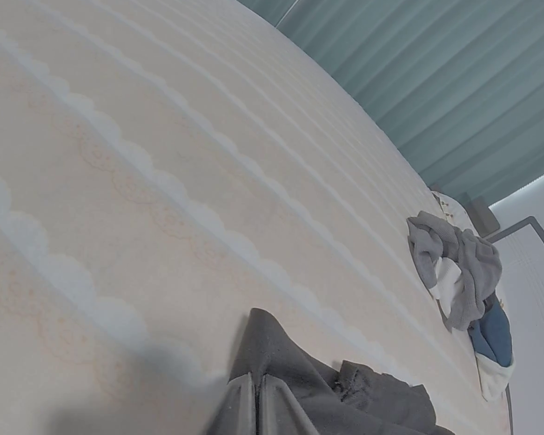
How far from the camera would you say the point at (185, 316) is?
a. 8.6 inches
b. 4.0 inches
b. 4.0 inches
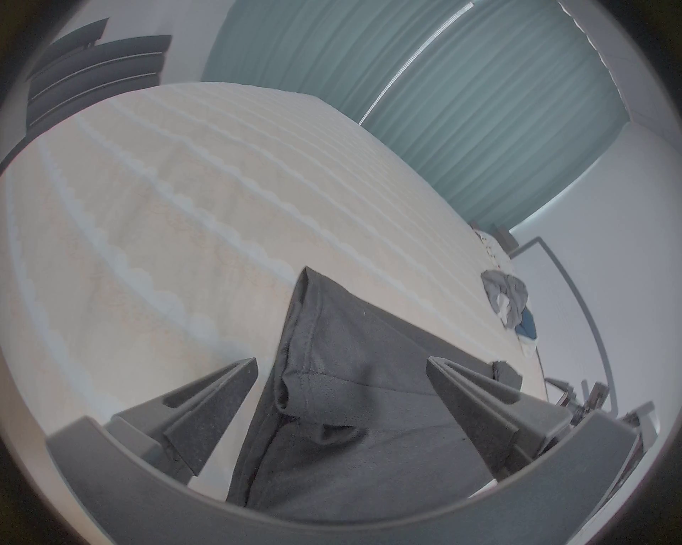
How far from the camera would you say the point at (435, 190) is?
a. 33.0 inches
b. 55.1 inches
b. 55.1 inches
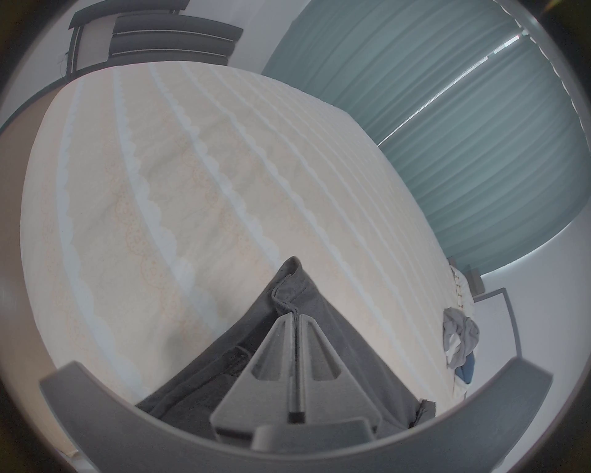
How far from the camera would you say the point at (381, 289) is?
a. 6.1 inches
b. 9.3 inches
b. 9.3 inches
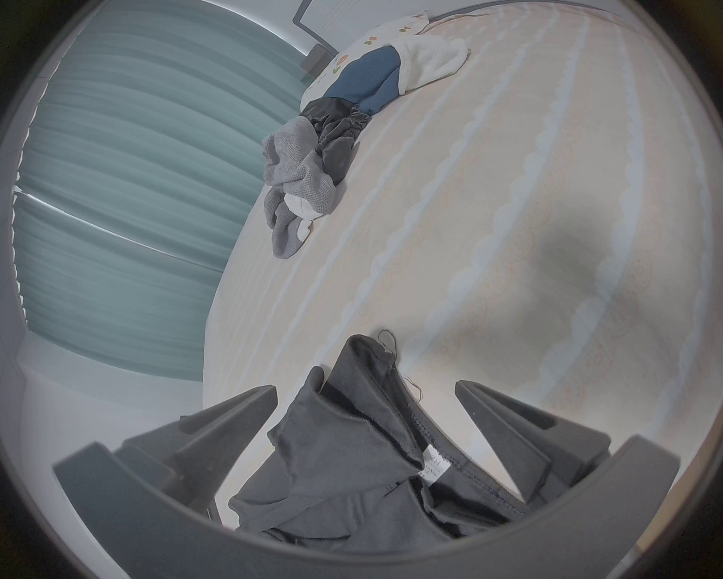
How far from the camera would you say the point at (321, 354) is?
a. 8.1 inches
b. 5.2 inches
a. 8.1 inches
